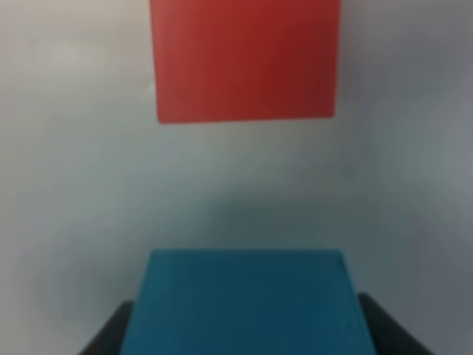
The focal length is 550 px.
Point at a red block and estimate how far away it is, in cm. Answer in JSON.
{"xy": [247, 34], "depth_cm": 12.3}
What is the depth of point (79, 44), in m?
0.166
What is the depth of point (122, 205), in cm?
18.2
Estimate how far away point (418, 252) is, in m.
0.192
